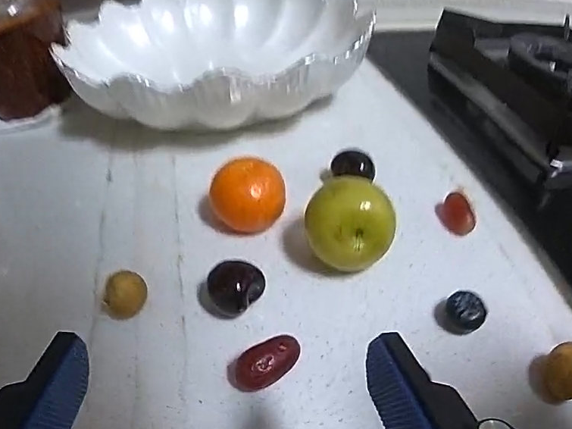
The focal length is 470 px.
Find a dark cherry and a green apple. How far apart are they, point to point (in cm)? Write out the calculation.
Dark cherry: at (233, 284), depth ≈ 22.2 cm
Green apple: at (351, 216), depth ≈ 22.3 cm
Gap in the image plane ≈ 6.6 cm
Depth gap = 22.3 - 22.2 = 0.1 cm
Distance = √(gap in the image plane² + depth gap²) = √(6.6² + 0.1²) = 6.6 cm
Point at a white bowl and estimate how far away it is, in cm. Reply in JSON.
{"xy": [217, 55], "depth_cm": 47.1}
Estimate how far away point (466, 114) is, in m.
0.355
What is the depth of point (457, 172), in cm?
30.3
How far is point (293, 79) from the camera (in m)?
0.302
